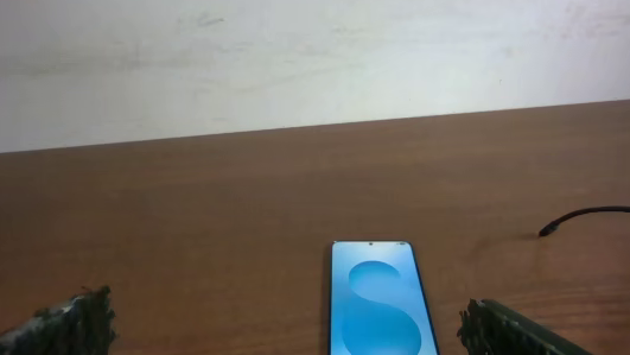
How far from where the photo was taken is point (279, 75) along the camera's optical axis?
1.961ft

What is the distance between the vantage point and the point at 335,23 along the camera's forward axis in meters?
0.571

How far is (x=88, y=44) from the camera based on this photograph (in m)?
0.539

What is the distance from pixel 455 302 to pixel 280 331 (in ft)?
0.468

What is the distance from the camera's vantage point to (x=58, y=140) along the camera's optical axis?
1.971ft

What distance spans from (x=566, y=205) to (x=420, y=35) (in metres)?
0.321

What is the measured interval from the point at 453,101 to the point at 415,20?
153mm

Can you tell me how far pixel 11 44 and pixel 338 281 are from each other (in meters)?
0.570

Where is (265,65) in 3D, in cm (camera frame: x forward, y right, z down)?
(58.8, -7.7, -17.1)

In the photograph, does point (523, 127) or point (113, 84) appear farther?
point (523, 127)

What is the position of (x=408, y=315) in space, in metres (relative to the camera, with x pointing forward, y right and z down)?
(0.299, 0.072, 0.106)

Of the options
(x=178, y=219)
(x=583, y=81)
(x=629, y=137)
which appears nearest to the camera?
(x=178, y=219)

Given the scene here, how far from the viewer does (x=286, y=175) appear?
0.505 m

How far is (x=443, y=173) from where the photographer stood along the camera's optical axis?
495 mm

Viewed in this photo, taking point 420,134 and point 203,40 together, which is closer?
point 203,40

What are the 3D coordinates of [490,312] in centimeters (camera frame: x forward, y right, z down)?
(9.1, 4.1, 3.2)

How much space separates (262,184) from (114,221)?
178mm

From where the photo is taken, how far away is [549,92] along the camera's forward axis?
0.670 metres

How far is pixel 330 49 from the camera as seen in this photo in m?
0.588

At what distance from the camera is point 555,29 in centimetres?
61.8

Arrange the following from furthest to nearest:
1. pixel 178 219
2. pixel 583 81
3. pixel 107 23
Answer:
pixel 583 81 → pixel 107 23 → pixel 178 219

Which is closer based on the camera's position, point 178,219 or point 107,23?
point 178,219

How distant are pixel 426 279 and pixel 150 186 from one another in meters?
0.353
